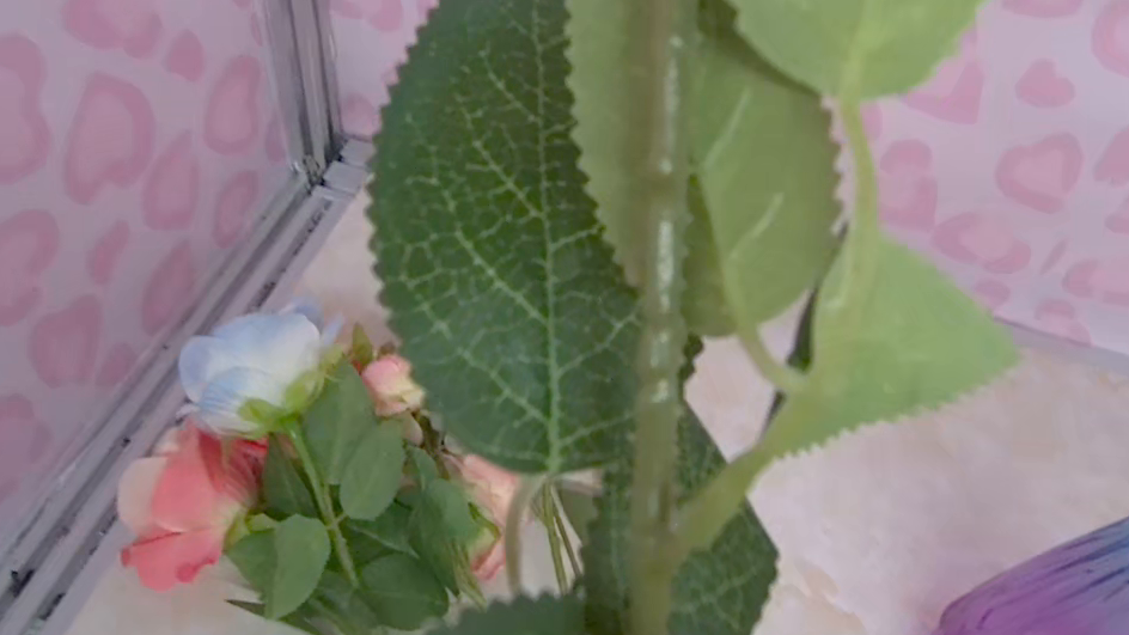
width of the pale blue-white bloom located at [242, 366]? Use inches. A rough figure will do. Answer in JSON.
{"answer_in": 2}
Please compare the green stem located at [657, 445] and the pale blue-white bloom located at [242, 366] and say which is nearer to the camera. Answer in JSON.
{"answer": "green stem"}
